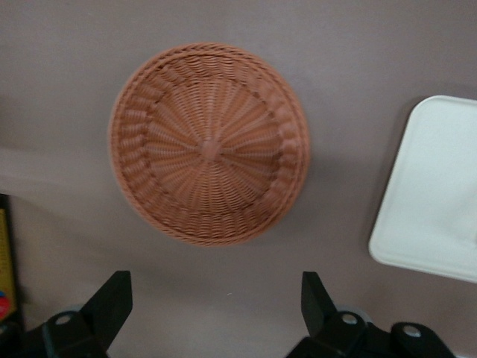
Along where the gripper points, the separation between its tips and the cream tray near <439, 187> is 27.1cm.
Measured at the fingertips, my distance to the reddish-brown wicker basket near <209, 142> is 31.4cm.
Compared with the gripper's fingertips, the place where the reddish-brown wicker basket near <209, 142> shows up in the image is higher.
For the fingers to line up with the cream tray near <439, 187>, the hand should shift 31.3cm to the right.
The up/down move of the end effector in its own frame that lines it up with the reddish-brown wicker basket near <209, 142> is 6.6cm up.
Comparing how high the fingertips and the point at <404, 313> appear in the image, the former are higher.
